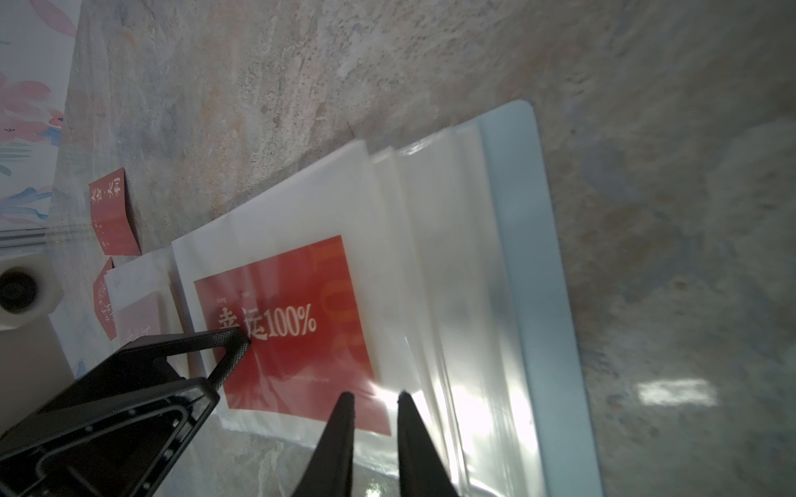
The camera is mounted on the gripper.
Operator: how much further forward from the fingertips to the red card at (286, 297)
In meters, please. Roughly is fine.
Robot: 0.07m
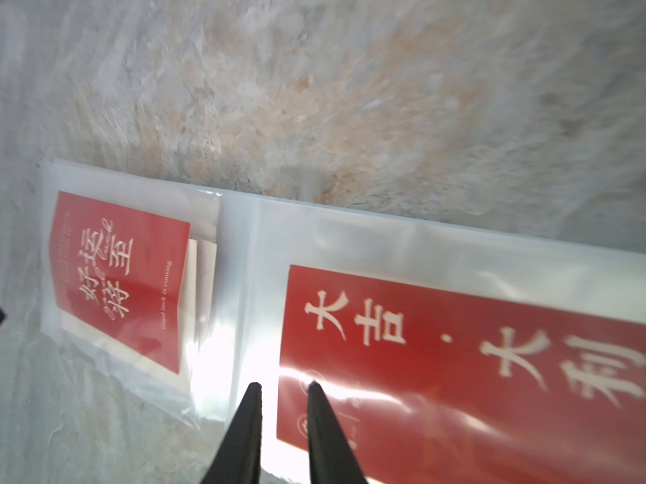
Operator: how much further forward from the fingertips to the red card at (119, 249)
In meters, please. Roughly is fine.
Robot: 0.10m
